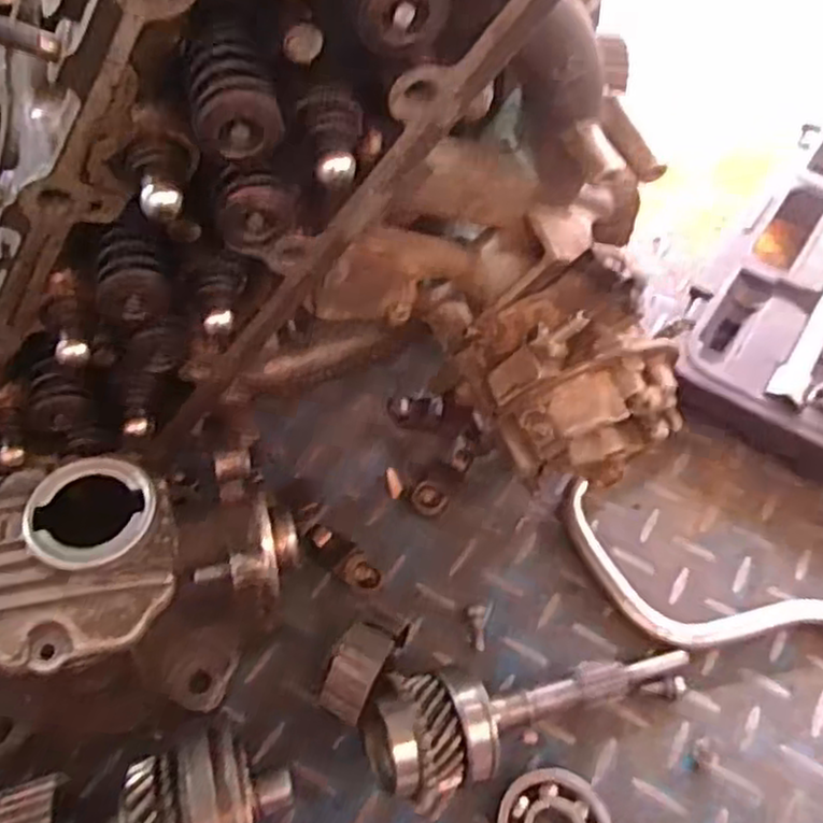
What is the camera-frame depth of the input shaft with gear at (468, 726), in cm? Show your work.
Edge pixels: (374, 693), (686, 668)
Physical size across the line of sight ≈ 15.2 cm
Size in the image = √((686 − 374)² + (693 − 668)²) = 313 px
Focal length ≈ 760 px
Distance from the camera = focal length × physical size ÷ size in the image = 760 × 15.2 ÷ 313 = 36.9 cm
